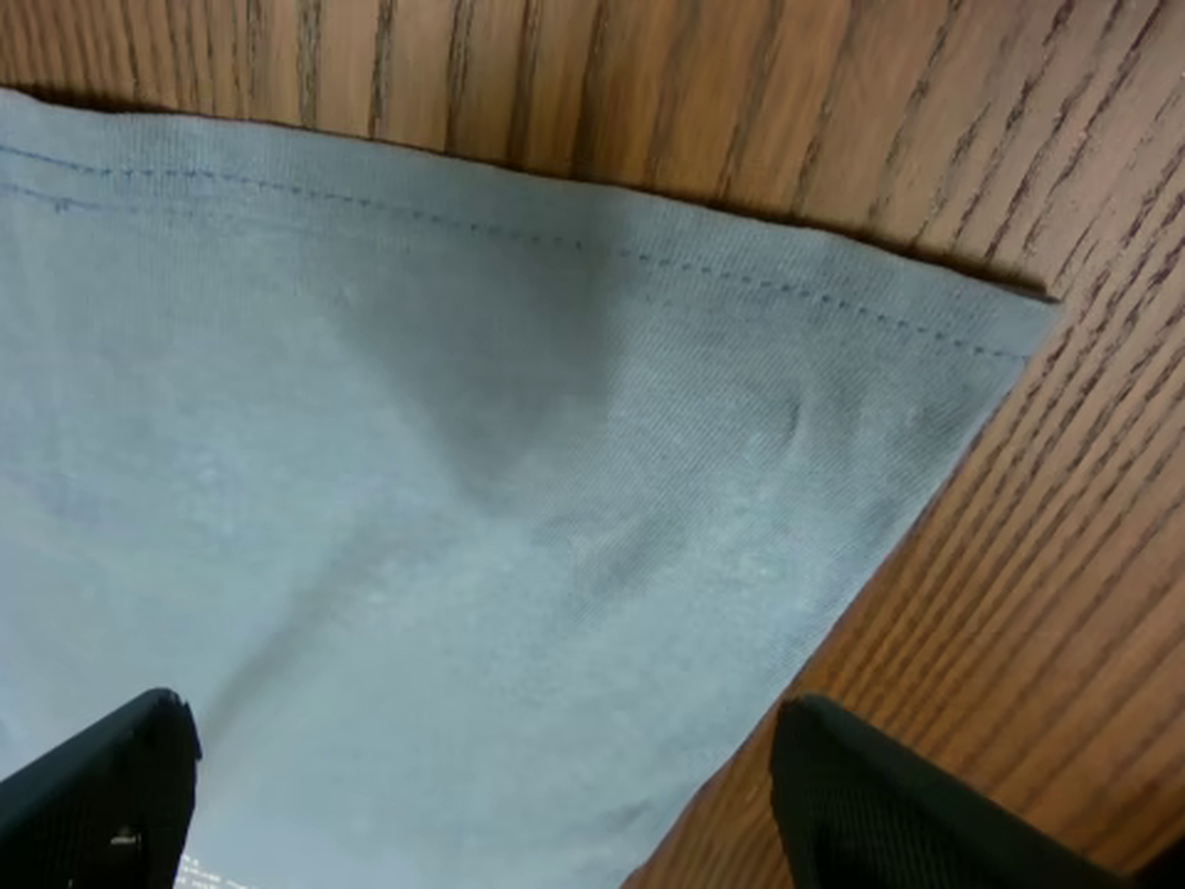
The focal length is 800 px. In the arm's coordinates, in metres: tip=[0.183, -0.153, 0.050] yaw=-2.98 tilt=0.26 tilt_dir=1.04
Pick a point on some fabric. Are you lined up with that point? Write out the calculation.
Fabric: pixel (425, 453)
Where the gripper would land: (539, 441)
Gap right in the picture ≈ -0.021 m
Gap up in the picture ≈ -0.006 m
Picture right, in the arm's axes = (cos(yaw), sin(yaw)) = (cos(-2.98), sin(-2.98)) = (-0.987, -0.161)
Picture up, in the arm's axes = (-sin(yaw), cos(yaw)) = (0.161, -0.987)
Move = gap right × picture right + gap up × picture up = -0.021 × (-0.987, -0.161) + (-0.006) × (0.161, -0.987) = (0.020, 0.009) m
Target = tip + move = (0.183, -0.153) + (0.020, 0.009) = (0.203, -0.144) m
Length of the move = √(0.020² + 0.009²) = 0.022 m
Lined up (within 0.02 m)? 0.022 ≥ 0.02, so no
